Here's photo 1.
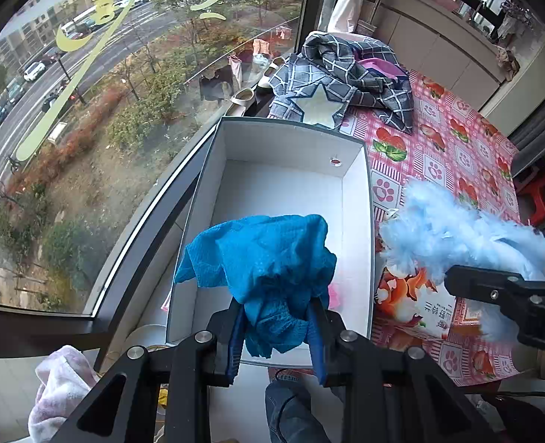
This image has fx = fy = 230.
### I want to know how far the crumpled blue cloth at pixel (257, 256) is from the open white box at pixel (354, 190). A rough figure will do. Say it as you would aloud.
two hundred sixty-three millimetres

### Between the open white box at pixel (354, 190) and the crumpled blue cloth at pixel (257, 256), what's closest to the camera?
the crumpled blue cloth

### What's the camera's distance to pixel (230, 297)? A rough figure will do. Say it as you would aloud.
two hundred eighty-nine millimetres

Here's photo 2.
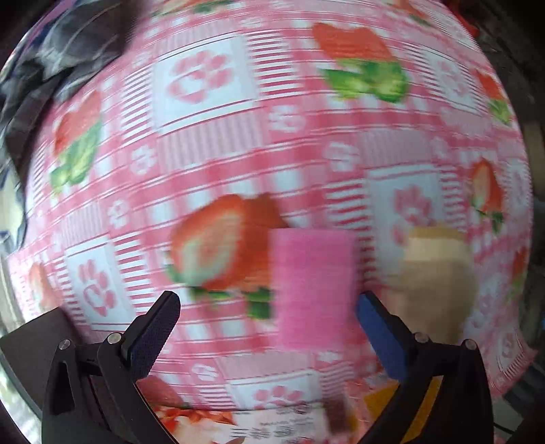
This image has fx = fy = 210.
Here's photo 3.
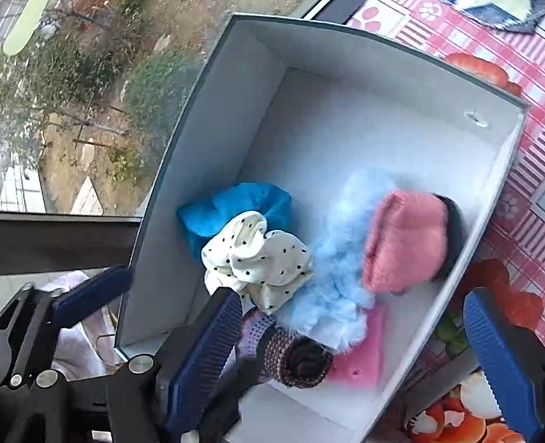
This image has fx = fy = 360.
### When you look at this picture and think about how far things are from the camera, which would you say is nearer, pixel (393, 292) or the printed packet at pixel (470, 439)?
the printed packet at pixel (470, 439)

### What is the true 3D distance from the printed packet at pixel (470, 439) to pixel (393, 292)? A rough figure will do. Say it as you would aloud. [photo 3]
one hundred twenty-three millimetres

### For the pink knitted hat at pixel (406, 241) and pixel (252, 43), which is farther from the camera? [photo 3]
pixel (252, 43)

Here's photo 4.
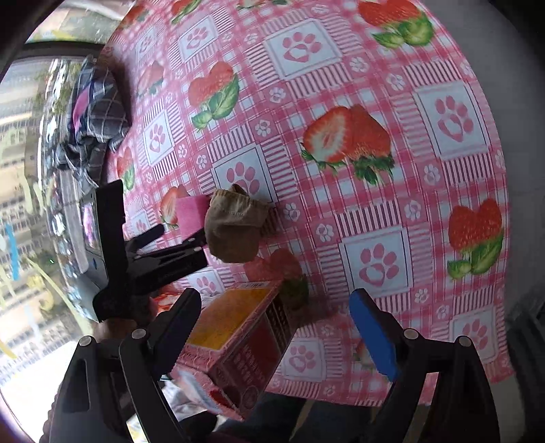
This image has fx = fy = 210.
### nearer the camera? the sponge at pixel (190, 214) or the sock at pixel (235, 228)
the sock

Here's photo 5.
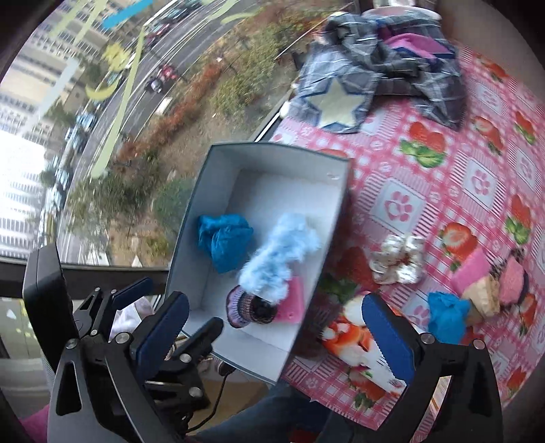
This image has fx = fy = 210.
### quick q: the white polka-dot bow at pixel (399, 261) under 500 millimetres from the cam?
yes

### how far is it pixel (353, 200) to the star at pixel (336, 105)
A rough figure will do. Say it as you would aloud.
one hundred seventy-three millimetres

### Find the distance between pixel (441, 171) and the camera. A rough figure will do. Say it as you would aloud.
two hundred forty-seven millimetres

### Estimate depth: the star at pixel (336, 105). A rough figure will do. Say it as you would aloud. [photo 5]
three hundred six millimetres

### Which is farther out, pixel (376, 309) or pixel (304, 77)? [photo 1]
pixel (304, 77)

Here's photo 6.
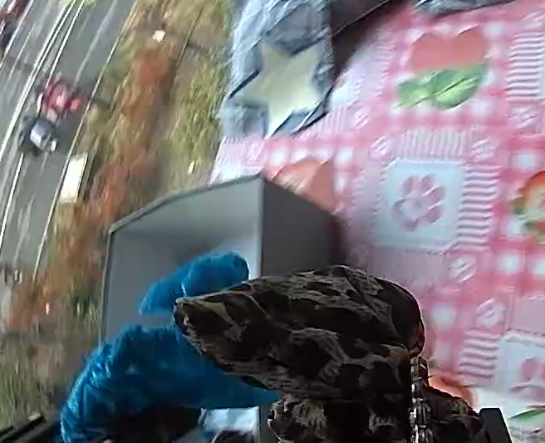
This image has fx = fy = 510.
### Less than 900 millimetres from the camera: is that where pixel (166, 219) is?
yes

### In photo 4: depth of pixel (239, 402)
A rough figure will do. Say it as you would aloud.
one hundred thirty millimetres

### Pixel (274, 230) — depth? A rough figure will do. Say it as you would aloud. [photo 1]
ninety-one millimetres

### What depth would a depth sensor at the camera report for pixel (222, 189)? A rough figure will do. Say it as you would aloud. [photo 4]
one hundred ninety-five millimetres

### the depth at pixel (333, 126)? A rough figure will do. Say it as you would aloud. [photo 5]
three hundred twenty millimetres

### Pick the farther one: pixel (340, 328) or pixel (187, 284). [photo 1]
pixel (187, 284)

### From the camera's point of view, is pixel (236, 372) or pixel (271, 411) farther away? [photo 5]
pixel (236, 372)

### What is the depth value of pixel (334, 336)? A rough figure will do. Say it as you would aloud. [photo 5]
two hundred twenty-two millimetres

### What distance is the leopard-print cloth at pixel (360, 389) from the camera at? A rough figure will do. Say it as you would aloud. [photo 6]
eighty-nine millimetres

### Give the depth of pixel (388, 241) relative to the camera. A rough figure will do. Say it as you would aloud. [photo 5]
two hundred forty-one millimetres

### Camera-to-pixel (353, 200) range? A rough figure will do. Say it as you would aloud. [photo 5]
two hundred ninety-nine millimetres

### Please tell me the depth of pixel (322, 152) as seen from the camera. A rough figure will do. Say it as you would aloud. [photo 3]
two hundred eighty-eight millimetres

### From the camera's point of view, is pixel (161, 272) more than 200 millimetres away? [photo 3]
yes

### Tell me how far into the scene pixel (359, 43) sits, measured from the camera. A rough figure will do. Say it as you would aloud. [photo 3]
one hundred ninety-two millimetres

